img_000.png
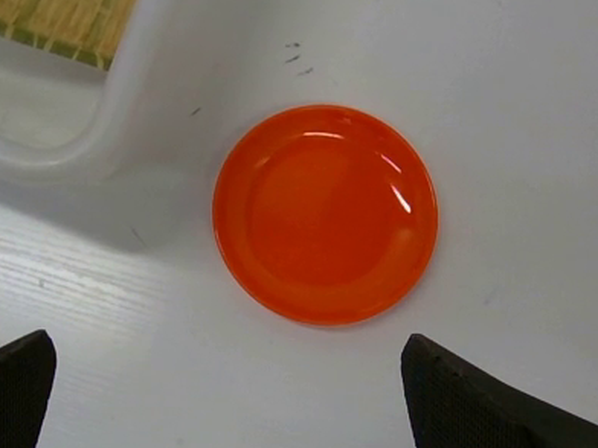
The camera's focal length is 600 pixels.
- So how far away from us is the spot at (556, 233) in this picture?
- 0.434 meters.
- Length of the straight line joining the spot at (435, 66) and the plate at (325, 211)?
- 0.139 meters.
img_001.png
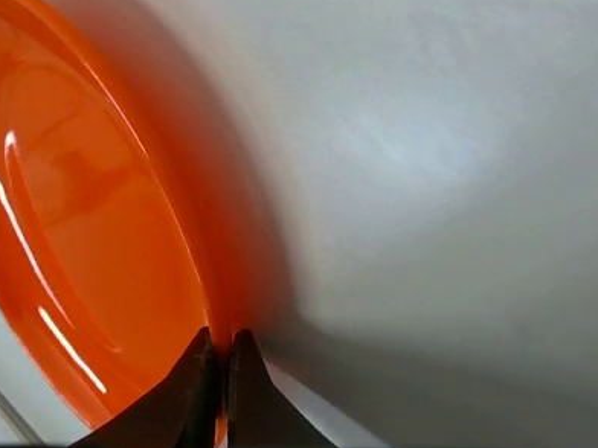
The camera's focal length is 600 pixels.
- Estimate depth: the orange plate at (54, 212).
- 0.198 meters.
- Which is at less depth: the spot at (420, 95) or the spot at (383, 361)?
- The spot at (420, 95).
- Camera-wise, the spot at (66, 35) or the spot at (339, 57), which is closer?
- The spot at (339, 57).
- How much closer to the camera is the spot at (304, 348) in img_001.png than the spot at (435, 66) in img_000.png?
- 0.319 meters.
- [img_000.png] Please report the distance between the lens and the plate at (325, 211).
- 0.413 meters.
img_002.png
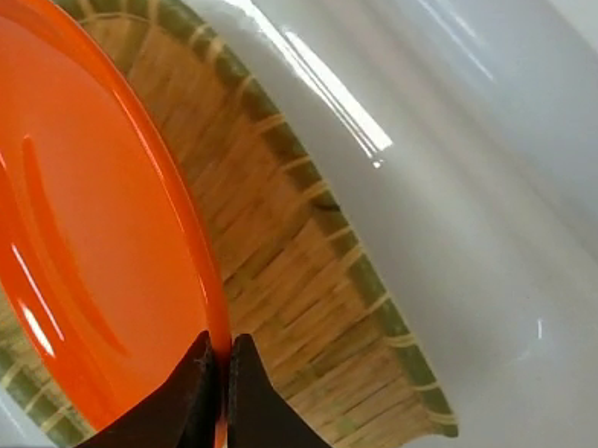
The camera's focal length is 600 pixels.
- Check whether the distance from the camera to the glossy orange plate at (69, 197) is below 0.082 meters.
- Nope.
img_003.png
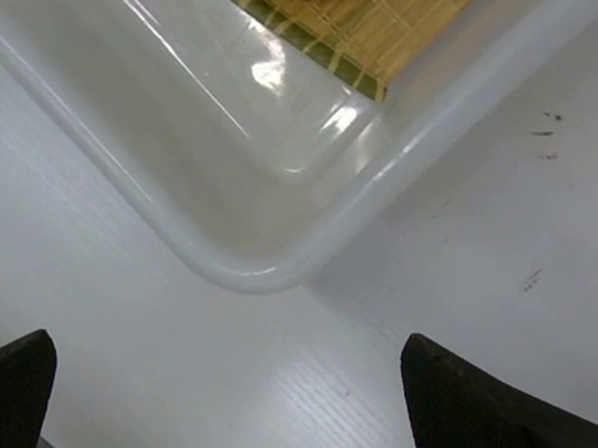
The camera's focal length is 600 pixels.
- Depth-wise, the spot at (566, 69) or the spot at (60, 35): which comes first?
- The spot at (60, 35).
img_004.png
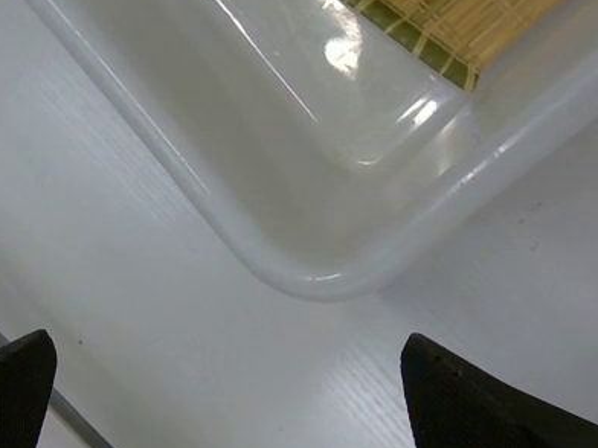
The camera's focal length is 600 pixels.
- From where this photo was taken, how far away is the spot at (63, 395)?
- 0.435 meters.
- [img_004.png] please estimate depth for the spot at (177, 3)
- 0.351 meters.
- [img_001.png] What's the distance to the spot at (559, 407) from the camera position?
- 0.095 meters.
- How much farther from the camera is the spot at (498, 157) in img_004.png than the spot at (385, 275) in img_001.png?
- 0.103 meters.
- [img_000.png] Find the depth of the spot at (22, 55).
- 0.419 meters.
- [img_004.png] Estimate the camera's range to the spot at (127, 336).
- 0.411 meters.
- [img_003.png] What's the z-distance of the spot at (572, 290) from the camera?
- 0.375 meters.
